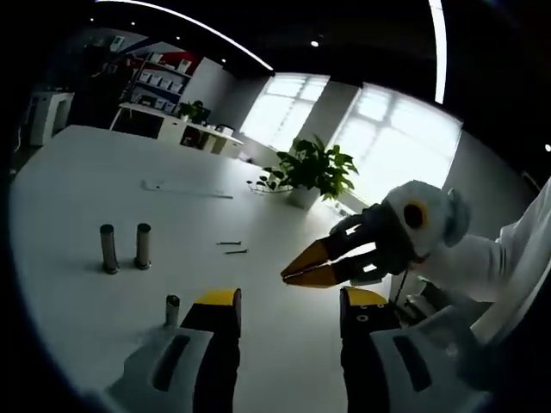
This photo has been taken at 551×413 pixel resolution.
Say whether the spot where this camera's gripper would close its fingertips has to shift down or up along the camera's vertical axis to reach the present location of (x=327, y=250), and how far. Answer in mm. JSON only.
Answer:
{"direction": "up", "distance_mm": 20}

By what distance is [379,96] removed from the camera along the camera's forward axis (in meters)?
2.20

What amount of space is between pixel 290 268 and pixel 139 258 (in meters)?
0.20

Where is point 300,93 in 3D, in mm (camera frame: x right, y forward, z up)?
(280, 3114, 2341)

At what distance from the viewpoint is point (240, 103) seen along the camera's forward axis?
162.10 inches

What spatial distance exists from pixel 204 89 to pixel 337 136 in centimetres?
409.8

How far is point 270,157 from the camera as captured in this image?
336.8 cm

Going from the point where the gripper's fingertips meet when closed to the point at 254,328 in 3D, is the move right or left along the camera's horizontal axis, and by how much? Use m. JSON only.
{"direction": "left", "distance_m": 0.047}

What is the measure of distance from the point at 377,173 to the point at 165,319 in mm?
2605

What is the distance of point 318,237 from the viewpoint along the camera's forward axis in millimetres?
643

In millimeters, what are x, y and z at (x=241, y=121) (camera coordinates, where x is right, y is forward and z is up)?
(-1108, 4004, 2168)

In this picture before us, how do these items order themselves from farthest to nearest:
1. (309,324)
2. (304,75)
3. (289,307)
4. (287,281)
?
(304,75), (289,307), (309,324), (287,281)

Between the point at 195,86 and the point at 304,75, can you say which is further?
the point at 195,86

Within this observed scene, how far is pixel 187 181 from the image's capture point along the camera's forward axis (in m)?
0.51

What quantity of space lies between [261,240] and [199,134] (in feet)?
12.17

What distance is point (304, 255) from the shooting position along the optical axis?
0.554ft

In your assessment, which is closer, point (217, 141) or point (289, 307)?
point (289, 307)

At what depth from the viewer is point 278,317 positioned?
0.797 feet

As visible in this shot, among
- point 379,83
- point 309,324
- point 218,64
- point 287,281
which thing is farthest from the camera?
point 218,64

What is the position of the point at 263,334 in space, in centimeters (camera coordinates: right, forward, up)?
(-3.2, 20.3, -16.6)

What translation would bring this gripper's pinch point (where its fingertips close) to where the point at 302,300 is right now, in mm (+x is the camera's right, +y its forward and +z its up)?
(25, 189, -107)

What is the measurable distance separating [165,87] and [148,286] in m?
5.25

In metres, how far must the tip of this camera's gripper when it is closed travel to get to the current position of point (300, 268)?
0.05

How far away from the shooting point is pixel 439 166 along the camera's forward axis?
5.737 ft

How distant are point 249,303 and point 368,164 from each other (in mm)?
2537

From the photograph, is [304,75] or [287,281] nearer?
[287,281]

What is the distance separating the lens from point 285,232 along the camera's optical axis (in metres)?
0.55
